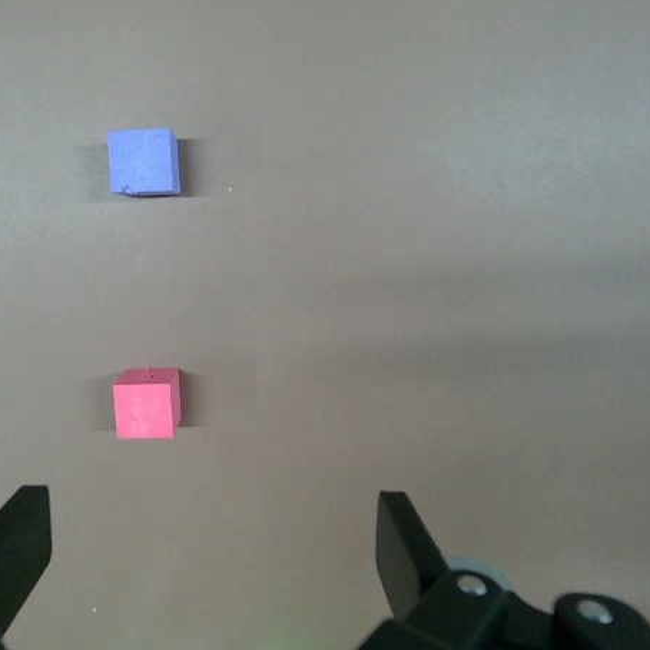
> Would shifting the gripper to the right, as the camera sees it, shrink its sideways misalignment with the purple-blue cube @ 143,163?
No.
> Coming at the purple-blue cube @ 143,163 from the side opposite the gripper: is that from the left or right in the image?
Left.
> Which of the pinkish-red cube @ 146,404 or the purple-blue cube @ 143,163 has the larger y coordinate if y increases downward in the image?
The pinkish-red cube.
